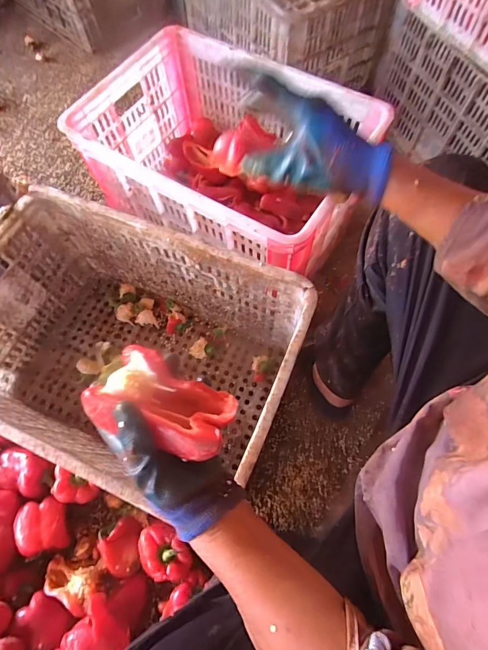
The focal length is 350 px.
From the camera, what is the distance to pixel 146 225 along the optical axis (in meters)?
0.54

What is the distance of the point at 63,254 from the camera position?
2.315 feet

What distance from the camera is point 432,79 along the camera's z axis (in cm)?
80.6

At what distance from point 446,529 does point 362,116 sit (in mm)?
663

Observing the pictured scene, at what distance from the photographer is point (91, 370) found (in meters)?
0.71

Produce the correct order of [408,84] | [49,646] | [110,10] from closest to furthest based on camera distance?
[49,646] < [408,84] < [110,10]

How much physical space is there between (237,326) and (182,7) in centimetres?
123.4

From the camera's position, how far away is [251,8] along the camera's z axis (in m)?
0.79

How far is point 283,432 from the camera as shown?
69.3cm

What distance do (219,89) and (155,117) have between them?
16.0 cm

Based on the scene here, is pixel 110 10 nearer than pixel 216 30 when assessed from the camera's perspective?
No

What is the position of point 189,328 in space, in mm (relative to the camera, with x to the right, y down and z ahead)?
(-120, 8, 767)

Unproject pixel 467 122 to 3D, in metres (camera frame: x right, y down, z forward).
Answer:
(0.480, -0.437, 0.754)

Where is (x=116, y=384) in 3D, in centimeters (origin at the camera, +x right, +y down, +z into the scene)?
(-11.5, 5.4, 31.8)

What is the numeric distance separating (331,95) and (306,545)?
80.3 centimetres

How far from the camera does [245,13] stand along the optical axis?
81.7cm

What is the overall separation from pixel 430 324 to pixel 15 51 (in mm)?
1562

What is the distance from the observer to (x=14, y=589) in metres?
0.58

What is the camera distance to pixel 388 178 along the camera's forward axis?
0.32m

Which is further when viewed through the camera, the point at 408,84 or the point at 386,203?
the point at 408,84

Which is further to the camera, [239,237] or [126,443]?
[239,237]

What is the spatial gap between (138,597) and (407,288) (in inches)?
25.46

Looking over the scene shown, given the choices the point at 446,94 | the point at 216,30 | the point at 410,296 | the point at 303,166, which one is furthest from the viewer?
the point at 216,30
